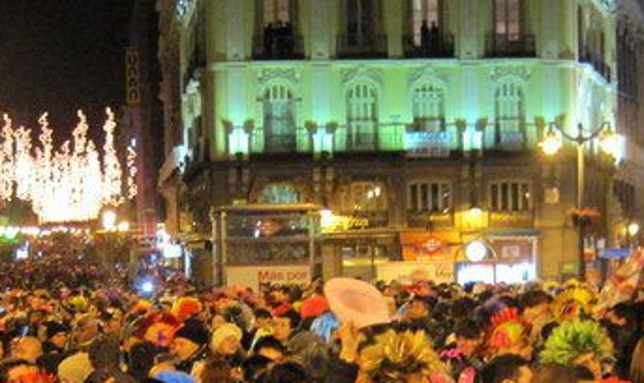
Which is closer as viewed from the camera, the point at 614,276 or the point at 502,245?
the point at 614,276

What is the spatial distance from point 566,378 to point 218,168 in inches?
1750

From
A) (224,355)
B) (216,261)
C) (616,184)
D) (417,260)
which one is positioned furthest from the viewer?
(616,184)

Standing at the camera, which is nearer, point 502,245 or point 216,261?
point 216,261

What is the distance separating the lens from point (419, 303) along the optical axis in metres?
17.2

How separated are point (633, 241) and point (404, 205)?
21297mm

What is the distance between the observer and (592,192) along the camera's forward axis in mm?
59566

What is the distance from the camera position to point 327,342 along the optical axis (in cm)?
1125

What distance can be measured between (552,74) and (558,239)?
643 cm

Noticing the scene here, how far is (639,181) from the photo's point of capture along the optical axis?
7655 cm

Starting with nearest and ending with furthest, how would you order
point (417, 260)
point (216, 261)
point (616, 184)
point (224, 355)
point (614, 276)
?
point (224, 355), point (614, 276), point (216, 261), point (417, 260), point (616, 184)

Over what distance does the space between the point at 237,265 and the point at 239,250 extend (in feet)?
1.44

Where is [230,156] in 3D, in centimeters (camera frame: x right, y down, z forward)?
(-349, -130, 5039)

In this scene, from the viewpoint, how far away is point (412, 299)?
60.4 feet

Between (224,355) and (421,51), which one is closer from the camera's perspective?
(224,355)

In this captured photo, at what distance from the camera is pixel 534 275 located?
47.9m

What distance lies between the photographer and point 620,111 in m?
68.2

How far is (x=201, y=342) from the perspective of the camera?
1155 centimetres

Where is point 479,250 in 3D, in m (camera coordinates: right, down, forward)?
(4.91, 1.85, 41.18)

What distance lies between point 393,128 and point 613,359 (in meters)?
41.5

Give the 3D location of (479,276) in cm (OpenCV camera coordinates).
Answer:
(510, 276, 4264)

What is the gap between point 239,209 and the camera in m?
33.1

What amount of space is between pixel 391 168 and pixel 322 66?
4.69 meters
